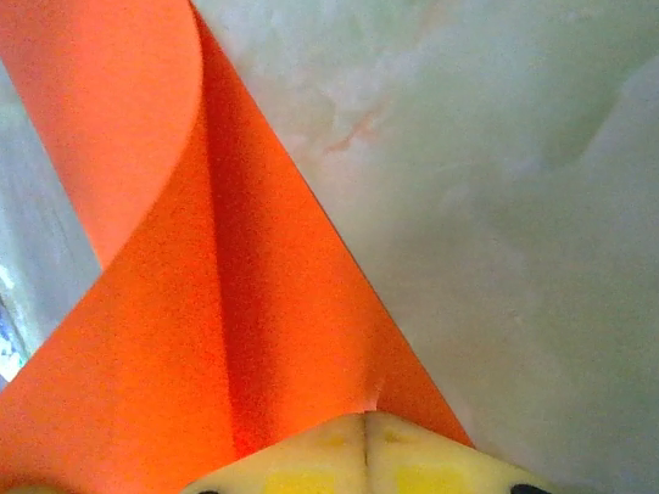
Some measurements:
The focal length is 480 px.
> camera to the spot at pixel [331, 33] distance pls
about 7.2 cm
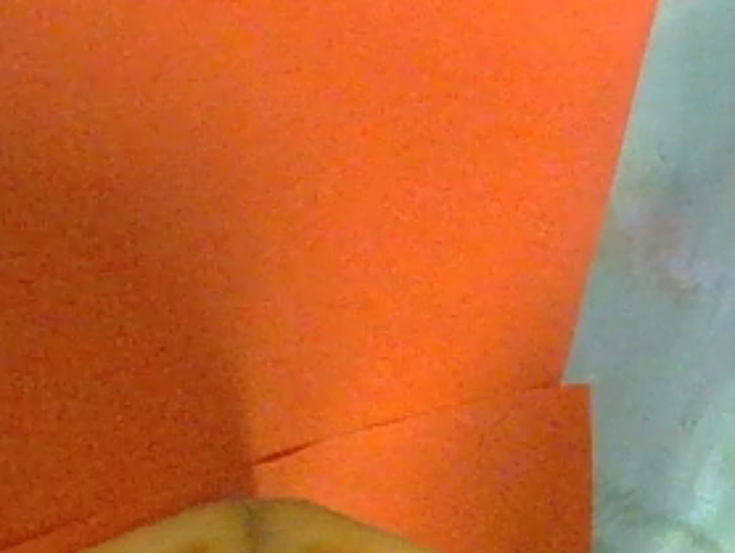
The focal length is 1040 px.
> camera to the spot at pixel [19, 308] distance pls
about 6.8 cm
